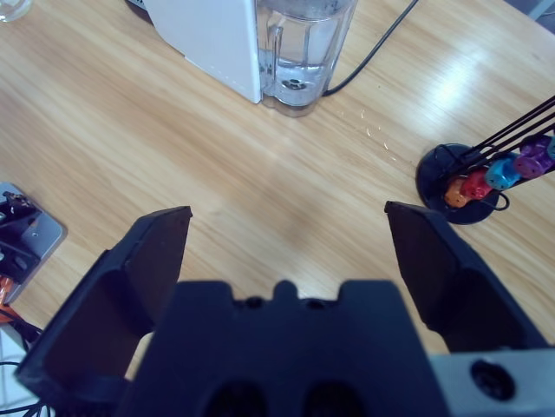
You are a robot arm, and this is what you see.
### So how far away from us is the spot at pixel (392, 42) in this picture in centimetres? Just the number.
38.5

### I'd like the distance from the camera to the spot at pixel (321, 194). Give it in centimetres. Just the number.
33.4

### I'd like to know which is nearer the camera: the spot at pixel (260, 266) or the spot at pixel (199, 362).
spot at pixel (199, 362)

